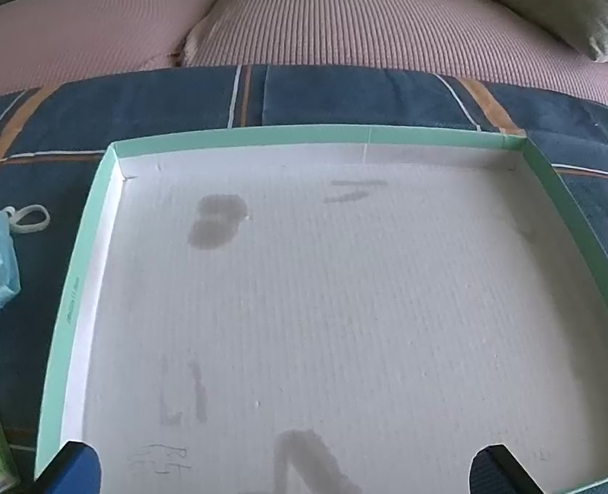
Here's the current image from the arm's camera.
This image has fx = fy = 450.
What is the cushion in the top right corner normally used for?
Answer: Resting or leaning on
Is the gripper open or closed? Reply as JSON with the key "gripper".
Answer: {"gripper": "open"}
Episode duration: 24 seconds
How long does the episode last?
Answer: The episode lasts 24 seconds.
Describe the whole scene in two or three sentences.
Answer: A shallow, empty box or tray with a pale, stained inside and a green rim rests on dark blue fabric with white and tan stripes. Ribbed pink fabric and part of a greenish cushion are behind it. Dark gripper tips show at the bottom corners, and a light blue item with a white loop is at the left edge.
Would the mint-edged tray at (x=78, y=305) be more than 0.09 meters from the camera in this shot? Write 1 for yes and 0 for no.
Answer: 1
Depth of the spot at pixel (x=112, y=250) from the viewer?
Answer: 0.240 meters
What's the distance from my viewpoint to the spot at pixel (x=370, y=342)?
Answer: 0.208 meters
